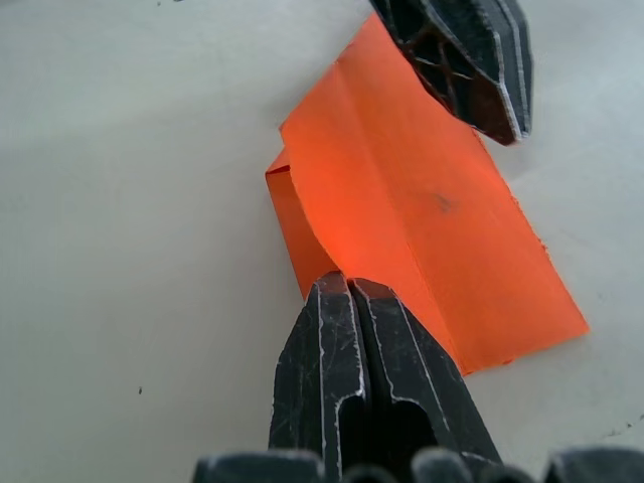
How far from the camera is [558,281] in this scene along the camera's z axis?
0.113 meters

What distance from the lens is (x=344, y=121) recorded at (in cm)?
13.8

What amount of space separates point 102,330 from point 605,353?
0.469 ft

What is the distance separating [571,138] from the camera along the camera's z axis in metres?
0.132

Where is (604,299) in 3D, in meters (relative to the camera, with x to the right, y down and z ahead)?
(0.080, 0.017, 0.111)

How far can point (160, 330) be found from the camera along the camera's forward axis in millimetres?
115

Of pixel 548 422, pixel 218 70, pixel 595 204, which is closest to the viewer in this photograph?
pixel 548 422

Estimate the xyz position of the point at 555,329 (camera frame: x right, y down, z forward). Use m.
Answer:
(0.064, 0.025, 0.107)

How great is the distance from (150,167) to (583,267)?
0.472ft

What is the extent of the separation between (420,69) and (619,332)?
0.092 m

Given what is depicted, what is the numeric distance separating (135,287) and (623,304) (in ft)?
0.472

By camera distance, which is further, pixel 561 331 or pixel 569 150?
pixel 569 150

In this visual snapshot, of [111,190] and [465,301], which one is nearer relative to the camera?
[465,301]

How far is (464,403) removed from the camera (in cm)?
6.0

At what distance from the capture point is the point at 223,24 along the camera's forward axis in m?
0.167

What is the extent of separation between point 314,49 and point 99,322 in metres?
0.126

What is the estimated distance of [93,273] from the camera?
0.124m

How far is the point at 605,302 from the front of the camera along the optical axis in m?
0.110

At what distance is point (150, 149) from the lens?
5.60 inches

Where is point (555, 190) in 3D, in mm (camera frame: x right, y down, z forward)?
(75, -15, 125)

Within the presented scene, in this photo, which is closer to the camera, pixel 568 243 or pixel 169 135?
pixel 568 243

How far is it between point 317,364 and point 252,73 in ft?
0.419

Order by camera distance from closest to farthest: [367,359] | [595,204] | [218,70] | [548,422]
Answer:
[367,359], [548,422], [595,204], [218,70]
